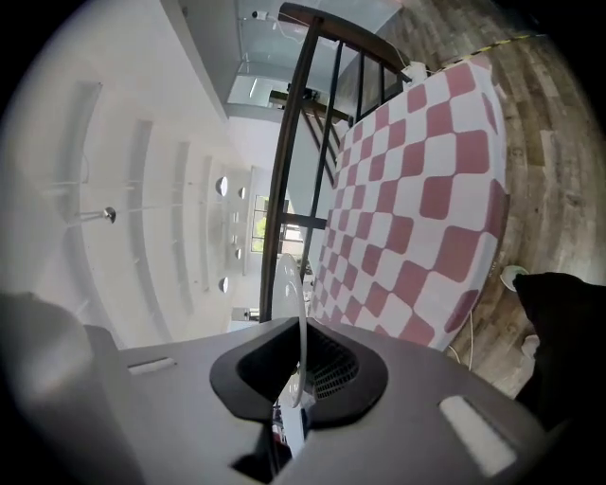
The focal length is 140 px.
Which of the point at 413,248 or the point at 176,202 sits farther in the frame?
the point at 176,202

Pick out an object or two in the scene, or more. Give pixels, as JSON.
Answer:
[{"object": "plate", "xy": [290, 294]}]

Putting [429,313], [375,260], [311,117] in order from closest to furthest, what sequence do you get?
[429,313] < [375,260] < [311,117]

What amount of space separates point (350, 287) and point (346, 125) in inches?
106.41

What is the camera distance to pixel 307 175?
208.6 cm

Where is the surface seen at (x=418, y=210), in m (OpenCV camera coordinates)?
(0.240, -0.071, 0.248)

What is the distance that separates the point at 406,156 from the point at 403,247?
0.219 metres

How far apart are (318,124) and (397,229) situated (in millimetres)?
2499

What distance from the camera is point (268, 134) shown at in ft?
9.930

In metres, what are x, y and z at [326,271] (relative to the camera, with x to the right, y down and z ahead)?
(0.103, 0.123, 0.649)

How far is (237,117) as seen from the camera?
2.348 m

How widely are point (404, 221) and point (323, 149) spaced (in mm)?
631

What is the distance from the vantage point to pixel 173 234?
309.2 centimetres

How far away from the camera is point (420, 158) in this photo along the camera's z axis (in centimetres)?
23.2

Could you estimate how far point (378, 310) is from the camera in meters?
0.329

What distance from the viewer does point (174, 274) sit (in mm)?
3215

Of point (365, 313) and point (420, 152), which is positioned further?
point (365, 313)

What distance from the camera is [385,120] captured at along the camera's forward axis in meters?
0.317
